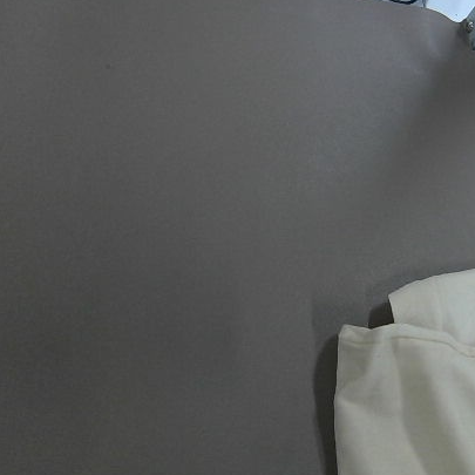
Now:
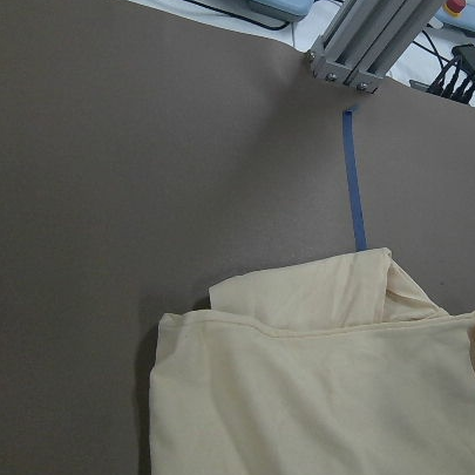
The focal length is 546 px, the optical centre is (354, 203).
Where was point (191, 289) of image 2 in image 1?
[366, 294]
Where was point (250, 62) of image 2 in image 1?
[403, 35]
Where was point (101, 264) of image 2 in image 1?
[269, 266]
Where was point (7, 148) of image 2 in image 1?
[164, 135]
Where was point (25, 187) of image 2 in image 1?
[185, 178]
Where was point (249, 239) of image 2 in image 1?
[421, 237]
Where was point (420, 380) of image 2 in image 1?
out of view
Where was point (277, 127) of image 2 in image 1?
[438, 107]
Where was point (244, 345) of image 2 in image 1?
[441, 367]
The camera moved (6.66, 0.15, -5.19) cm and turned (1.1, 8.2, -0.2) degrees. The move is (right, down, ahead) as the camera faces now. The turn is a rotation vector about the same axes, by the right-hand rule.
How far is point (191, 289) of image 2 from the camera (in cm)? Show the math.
Same point in image 1: (366, 294)
Lens distortion: small
Corrected for the turn = (366, 294) rotated by (-1.1, -8.2, 0.2) degrees = (287, 305)
Parallax in x = 287 - 191 = 96 px
Pixels from centre = 287 - 354 = -67 px
Depth = (focal length * move right - pixels from centre * move ahead) / parallax = (546 * 6.66 - (-67) * (-5.19)) / 96 = (3636.36 - 347.73) / 96 = 3288.63 / 96 = 34.3 cm
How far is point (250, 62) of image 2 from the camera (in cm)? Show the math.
Same point in image 1: (403, 35)
Lens distortion: small
Corrected for the turn = (403, 35) rotated by (-1.1, -8.2, 0.2) degrees = (325, 47)
Parallax in x = 325 - 250 = 75 px
Pixels from centre = 325 - 354 = -29 px
Depth = (focal length * move right - pixels from centre * move ahead) / parallax = (546 * 6.66 - (-29) * (-5.19)) / 75 = (3636.36 - 150.51) / 75 = 3485.85 / 75 = 46.5 cm
